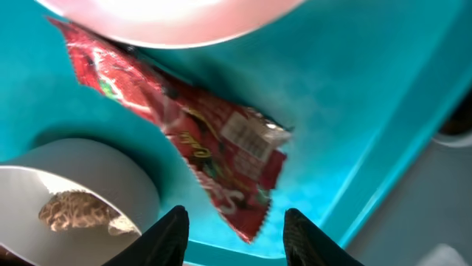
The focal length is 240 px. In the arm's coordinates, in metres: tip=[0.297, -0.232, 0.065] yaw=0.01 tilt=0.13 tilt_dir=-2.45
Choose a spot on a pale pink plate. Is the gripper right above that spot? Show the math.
Pale pink plate: pixel (184, 18)
Where the gripper would land: (241, 164)
Error right in the image ≈ -0.028 m
Error up in the image ≈ 0.067 m
Image right, in the arm's axes = (cos(yaw), sin(yaw)) = (cos(0.01), sin(0.01)) = (1.000, 0.010)
Image up, in the arm's axes = (-sin(yaw), cos(yaw)) = (-0.010, 1.000)
Move = error right × image right + error up × image up = -0.028 × (1.000, 0.010) + 0.067 × (-0.010, 1.000) = (-0.029, 0.067) m
Target = tip + move = (0.297, -0.232) + (-0.029, 0.067) = (0.268, -0.165) m
Length of the move = √((-0.029)² + 0.067²) = 0.073 m
Lined up (within 0.02 m)? 0.073 ≥ 0.02, so no
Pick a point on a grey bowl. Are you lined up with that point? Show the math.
Grey bowl: pixel (81, 174)
Where the gripper would land: (241, 164)
Error right in the image ≈ -0.091 m
Error up in the image ≈ -0.012 m
Image right, in the arm's axes = (cos(yaw), sin(yaw)) = (cos(0.01), sin(0.01)) = (1.000, 0.010)
Image up, in the arm's axes = (-sin(yaw), cos(yaw)) = (-0.010, 1.000)
Move = error right × image right + error up × image up = -0.091 × (1.000, 0.010) + (-0.012) × (-0.010, 1.000) = (-0.091, -0.013) m
Target = tip + move = (0.297, -0.232) + (-0.091, -0.013) = (0.206, -0.245) m
Length of the move = √((-0.091)² + (-0.013)²) = 0.092 m
Lined up (within 0.02 m)? 0.092 ≥ 0.02, so no
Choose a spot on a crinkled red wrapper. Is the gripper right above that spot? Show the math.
Crinkled red wrapper: pixel (199, 133)
Where the gripper would land: (241, 164)
Error right in the image ≈ -0.020 m
Error up in the image ≈ 0.019 m
Image right, in the arm's axes = (cos(yaw), sin(yaw)) = (cos(0.01), sin(0.01)) = (1.000, 0.010)
Image up, in the arm's axes = (-sin(yaw), cos(yaw)) = (-0.010, 1.000)
Move = error right × image right + error up × image up = -0.020 × (1.000, 0.010) + 0.019 × (-0.010, 1.000) = (-0.020, 0.019) m
Target = tip + move = (0.297, -0.232) + (-0.020, 0.019) = (0.277, -0.213) m
Length of the move = √((-0.020)² + 0.019²) = 0.028 m
Lined up (within 0.02 m)? 0.028 ≥ 0.02, so no
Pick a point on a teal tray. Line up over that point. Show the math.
Teal tray: pixel (346, 96)
Where the gripper would land: (241, 164)
Error right in the image ≈ 0.056 m
Error up in the image ≈ 0.027 m
Image right, in the arm's axes = (cos(yaw), sin(yaw)) = (cos(0.01), sin(0.01)) = (1.000, 0.010)
Image up, in the arm's axes = (-sin(yaw), cos(yaw)) = (-0.010, 1.000)
Move = error right × image right + error up × image up = 0.056 × (1.000, 0.010) + 0.027 × (-0.010, 1.000) = (0.056, 0.028) m
Target = tip + move = (0.297, -0.232) + (0.056, 0.028) = (0.353, -0.204) m
Length of the move = √(0.056² + 0.028²) = 0.063 m
Lined up to begin with (within 0.02 m)? 0.063 ≥ 0.02, so no
